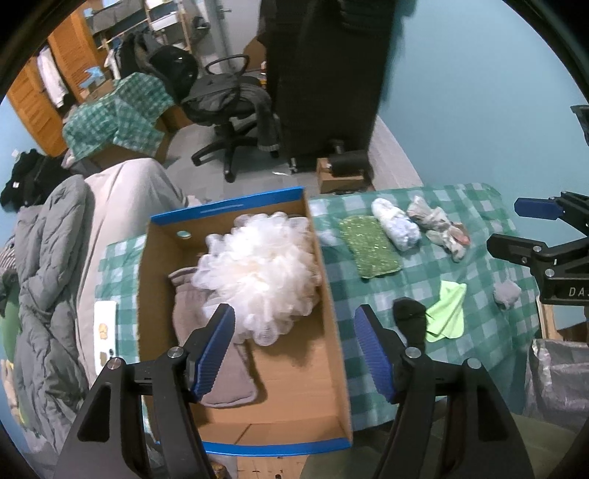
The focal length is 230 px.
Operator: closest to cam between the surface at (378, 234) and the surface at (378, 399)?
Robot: The surface at (378, 399).
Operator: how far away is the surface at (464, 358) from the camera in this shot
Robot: Around 26.2 centimeters.
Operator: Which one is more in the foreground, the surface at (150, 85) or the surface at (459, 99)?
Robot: The surface at (459, 99).
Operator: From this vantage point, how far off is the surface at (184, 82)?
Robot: Around 95.6 centimeters.
